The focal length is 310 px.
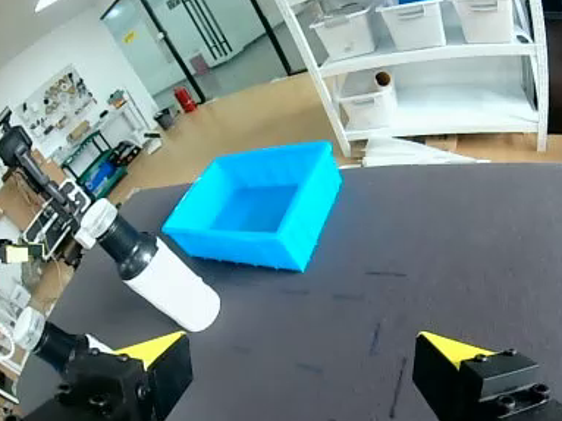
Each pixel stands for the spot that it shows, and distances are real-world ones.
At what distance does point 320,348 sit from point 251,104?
3.44 metres

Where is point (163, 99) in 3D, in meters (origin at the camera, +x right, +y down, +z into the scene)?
(-1.999, -1.878, 4.736)

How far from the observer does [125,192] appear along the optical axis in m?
3.39

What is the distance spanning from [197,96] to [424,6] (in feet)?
13.21

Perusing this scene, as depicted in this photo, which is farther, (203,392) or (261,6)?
(261,6)

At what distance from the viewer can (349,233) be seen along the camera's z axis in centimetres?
37.3

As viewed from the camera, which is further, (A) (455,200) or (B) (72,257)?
(B) (72,257)

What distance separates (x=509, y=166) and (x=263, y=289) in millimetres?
361

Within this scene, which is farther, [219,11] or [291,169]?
[219,11]

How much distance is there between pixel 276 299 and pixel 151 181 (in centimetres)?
317.2

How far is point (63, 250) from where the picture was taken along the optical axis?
9.596 ft

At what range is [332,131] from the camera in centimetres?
219.2

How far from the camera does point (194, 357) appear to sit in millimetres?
343

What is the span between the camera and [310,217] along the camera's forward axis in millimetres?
371

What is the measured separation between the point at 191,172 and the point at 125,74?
9.904 feet

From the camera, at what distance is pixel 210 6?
3236 mm

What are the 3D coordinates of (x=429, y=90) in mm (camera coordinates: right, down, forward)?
(889, -763, 1660)

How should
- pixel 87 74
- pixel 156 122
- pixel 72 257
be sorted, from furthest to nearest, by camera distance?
pixel 156 122
pixel 87 74
pixel 72 257

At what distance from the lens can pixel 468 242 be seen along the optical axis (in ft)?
0.94

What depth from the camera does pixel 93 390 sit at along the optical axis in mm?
60

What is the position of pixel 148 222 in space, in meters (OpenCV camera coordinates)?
(-0.303, 0.023, 0.667)

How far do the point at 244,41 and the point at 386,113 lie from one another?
278.0 centimetres

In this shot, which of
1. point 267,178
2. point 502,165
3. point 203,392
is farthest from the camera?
point 267,178
